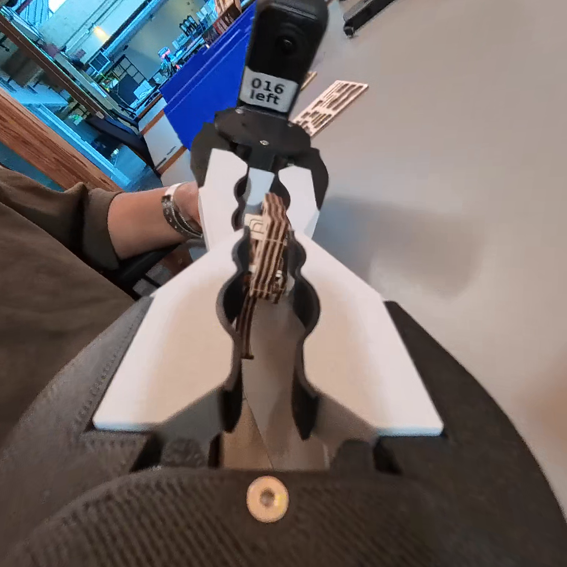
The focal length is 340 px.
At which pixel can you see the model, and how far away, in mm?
(268,259), 152 mm

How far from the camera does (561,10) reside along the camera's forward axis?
9.88 inches

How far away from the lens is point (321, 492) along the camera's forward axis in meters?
0.05

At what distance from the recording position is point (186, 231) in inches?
13.81

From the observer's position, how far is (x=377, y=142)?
0.30m

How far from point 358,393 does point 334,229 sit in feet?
0.69

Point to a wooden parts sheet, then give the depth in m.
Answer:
(330, 106), 0.409 m

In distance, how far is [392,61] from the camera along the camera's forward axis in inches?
15.03

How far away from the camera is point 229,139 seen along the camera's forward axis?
0.23m

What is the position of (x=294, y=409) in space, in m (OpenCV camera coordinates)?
(0.005, 0.066, 0.189)

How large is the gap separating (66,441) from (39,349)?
0.808ft

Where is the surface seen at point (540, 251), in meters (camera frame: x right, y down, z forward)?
(0.117, -0.016, 0.162)

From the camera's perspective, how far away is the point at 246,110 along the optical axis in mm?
257

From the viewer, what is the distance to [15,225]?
0.32 m
